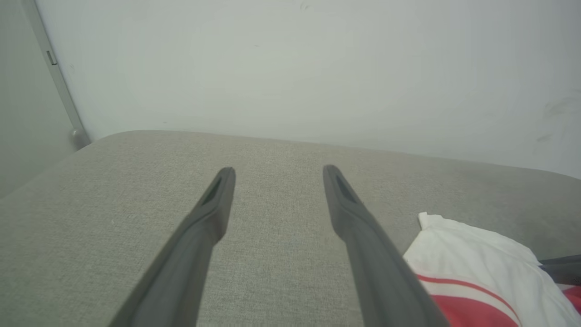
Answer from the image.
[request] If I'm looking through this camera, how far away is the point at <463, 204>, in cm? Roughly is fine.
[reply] 32
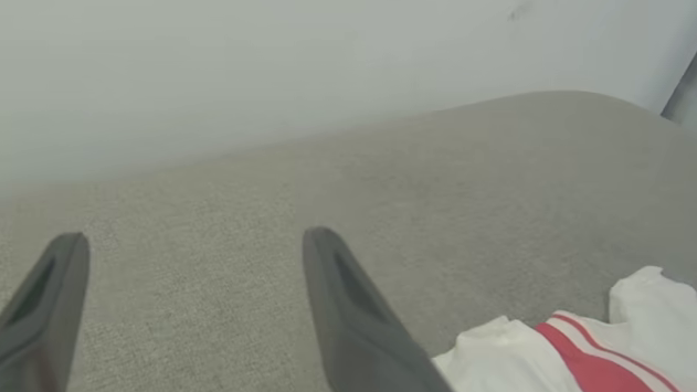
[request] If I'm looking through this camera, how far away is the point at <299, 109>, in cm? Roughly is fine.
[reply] 66
